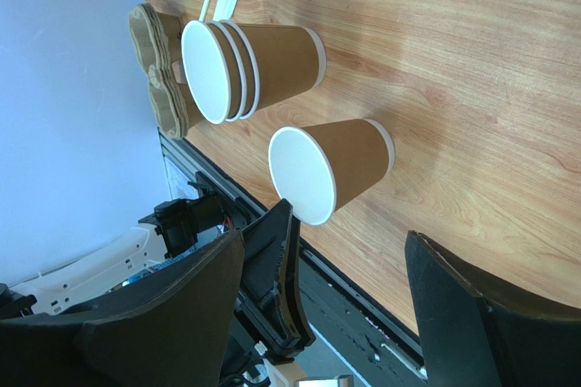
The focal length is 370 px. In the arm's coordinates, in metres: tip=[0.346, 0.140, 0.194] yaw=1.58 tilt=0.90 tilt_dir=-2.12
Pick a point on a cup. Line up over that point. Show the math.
Cup: at (330, 158)
Going straight down, the gripper lands at: (511, 141)
Offset right in the picture ~ -0.099 m
Offset up in the picture ~ -0.016 m
Picture right, in the arm's axes = (cos(yaw), sin(yaw)) = (cos(1.58), sin(1.58)) = (-0.009, 1.000)
Picture up, in the arm's axes = (-sin(yaw), cos(yaw)) = (-1.000, -0.009)
Move = offset right * picture right + offset up * picture up = -0.099 * (-0.009, 1.000) + (-0.016) * (-1.000, -0.009) = (0.017, -0.099) m
New position = tip + move = (0.346, 0.140) + (0.017, -0.099) = (0.363, 0.041) m
Length of the move = sqrt(0.017**2 + (-0.099)**2) = 0.100 m
Lined up before moving (within 0.02 m)? 0.100 >= 0.02, so no
